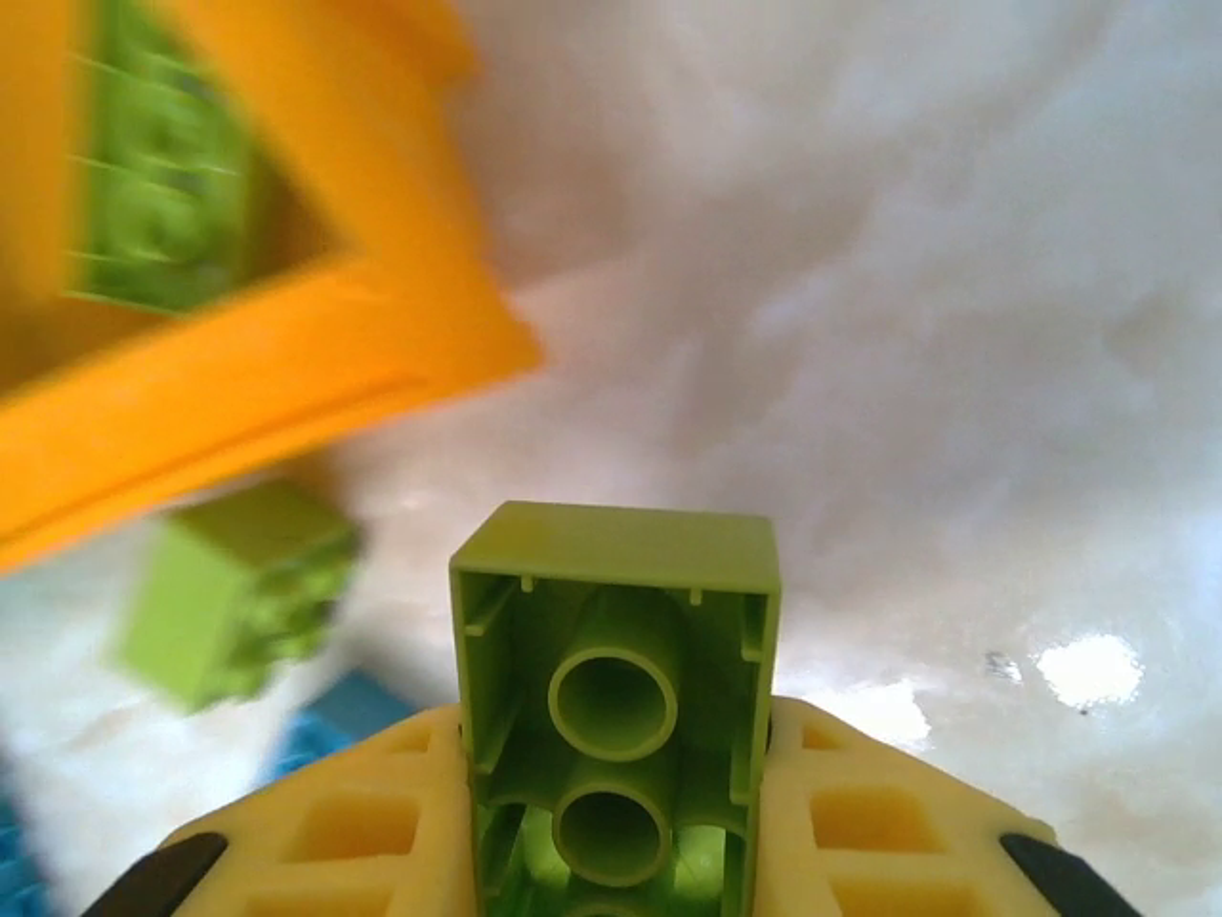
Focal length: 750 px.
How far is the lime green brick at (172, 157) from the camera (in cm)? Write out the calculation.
Real size ≈ 4.5 cm
Endpoints: (165, 311), (178, 44)
Size in pixels = √((178 - 165)² + (311 - 44)²) = 267 px
Distance = focal length × real size / size in pixels = 750 × 4.5 / 267 = 12.6 cm
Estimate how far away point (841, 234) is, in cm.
12.1
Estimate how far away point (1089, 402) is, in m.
0.117
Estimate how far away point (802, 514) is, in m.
0.130
